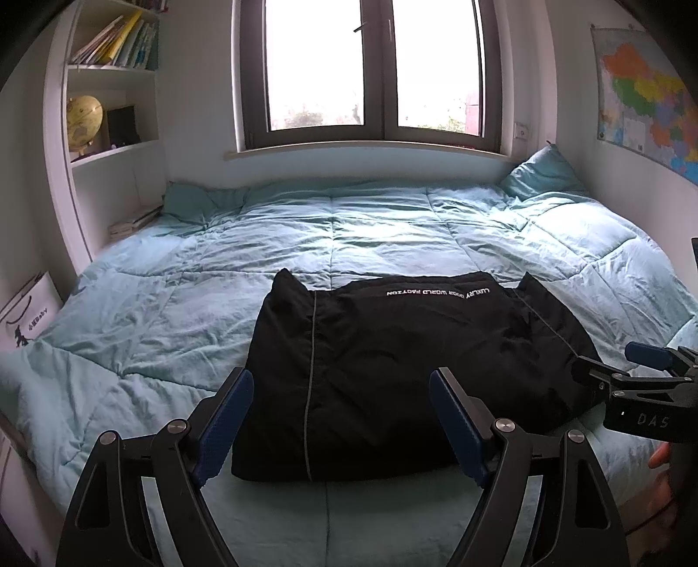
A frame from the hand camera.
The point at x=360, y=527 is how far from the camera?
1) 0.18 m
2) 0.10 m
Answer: 1
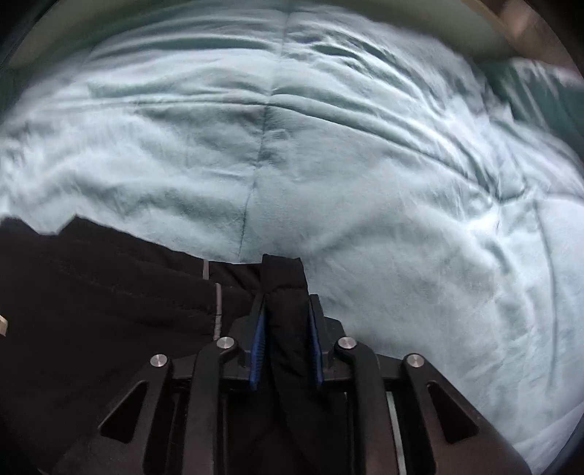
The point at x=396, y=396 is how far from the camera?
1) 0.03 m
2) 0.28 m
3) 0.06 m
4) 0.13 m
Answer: 3
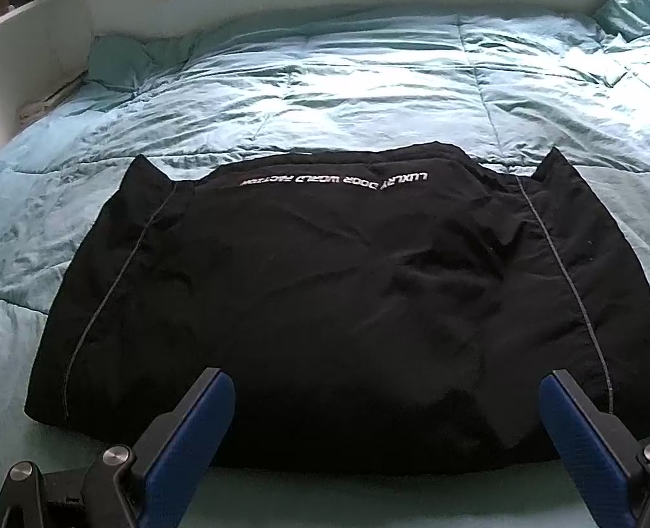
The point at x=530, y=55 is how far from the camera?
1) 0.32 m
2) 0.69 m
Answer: 2
